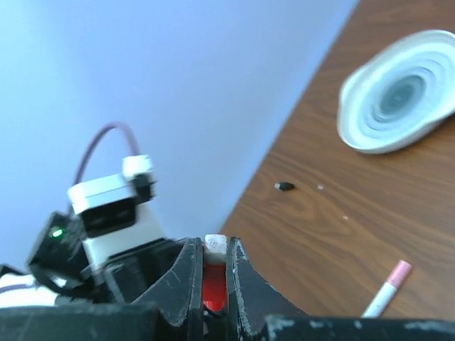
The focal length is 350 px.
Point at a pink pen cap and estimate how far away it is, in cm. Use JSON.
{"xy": [399, 274], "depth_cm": 38.1}
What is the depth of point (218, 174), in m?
0.776
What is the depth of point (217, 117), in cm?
73.3
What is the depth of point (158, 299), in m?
0.084
